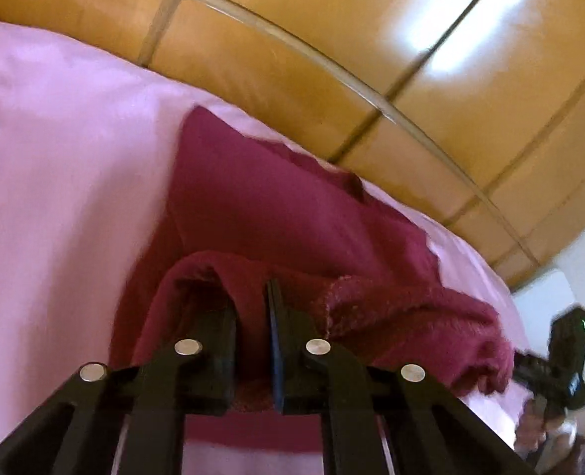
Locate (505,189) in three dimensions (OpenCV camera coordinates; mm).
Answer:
(554, -106, 643)

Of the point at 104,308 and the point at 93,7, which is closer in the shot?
the point at 104,308

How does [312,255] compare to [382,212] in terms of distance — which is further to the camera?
[382,212]

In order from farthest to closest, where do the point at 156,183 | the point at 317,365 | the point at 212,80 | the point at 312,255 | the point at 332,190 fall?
the point at 212,80 > the point at 332,190 > the point at 312,255 > the point at 156,183 > the point at 317,365

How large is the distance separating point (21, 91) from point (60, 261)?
19.9 centimetres

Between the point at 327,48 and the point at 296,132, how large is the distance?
156 mm

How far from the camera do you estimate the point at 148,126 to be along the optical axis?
27.5 centimetres

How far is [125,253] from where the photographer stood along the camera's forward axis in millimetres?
193

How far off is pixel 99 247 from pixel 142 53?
344 millimetres

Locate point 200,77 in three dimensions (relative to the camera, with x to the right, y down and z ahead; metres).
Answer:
(-0.137, -0.243, 0.406)

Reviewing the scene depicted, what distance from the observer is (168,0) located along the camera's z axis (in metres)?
0.30

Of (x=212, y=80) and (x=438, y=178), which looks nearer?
(x=212, y=80)

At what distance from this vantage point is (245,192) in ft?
0.89

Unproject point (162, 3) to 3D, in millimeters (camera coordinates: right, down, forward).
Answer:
(-171, -323, 303)

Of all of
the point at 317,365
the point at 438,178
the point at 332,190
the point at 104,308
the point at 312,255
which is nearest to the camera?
the point at 317,365

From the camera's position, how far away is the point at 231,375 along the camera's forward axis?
2.83 inches

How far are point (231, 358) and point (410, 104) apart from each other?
524mm

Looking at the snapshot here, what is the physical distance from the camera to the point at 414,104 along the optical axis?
471mm

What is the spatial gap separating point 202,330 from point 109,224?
158mm

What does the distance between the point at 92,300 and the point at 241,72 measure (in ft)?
1.27

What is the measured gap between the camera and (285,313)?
9.6 cm

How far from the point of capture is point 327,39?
0.38 metres

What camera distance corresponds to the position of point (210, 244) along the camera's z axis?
0.23m
